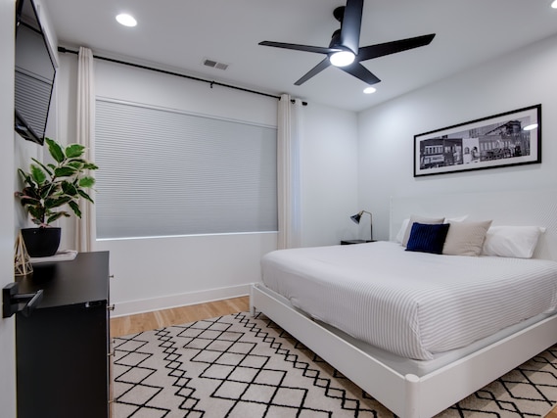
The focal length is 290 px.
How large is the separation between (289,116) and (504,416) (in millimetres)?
3690

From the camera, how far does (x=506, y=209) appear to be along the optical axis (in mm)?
2797

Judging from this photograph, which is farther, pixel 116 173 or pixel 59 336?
pixel 116 173

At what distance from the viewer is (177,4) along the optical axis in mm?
2385

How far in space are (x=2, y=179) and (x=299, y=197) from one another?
3.47m

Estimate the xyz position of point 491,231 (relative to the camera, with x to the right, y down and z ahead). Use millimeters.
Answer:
(2088, 220, 2726)

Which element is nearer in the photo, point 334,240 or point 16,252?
point 16,252

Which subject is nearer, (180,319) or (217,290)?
(180,319)

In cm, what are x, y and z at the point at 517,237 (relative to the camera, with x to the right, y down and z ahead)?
(219, 26, 254)

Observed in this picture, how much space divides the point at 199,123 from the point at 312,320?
9.00ft

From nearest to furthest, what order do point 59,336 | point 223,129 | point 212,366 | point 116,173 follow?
point 59,336, point 212,366, point 116,173, point 223,129

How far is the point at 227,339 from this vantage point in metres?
2.54

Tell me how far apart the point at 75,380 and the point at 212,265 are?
276 cm

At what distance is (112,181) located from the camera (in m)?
3.18

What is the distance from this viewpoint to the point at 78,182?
1985 mm

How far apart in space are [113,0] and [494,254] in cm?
396

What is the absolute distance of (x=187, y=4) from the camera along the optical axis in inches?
93.6

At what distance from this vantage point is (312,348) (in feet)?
6.56

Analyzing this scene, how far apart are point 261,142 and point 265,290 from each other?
2134mm

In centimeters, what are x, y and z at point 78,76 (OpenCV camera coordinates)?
(-196, -130, 294)

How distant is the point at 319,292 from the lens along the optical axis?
1960mm

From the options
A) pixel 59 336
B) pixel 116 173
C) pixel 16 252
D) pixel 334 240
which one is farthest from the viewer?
pixel 334 240

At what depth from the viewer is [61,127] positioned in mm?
2934
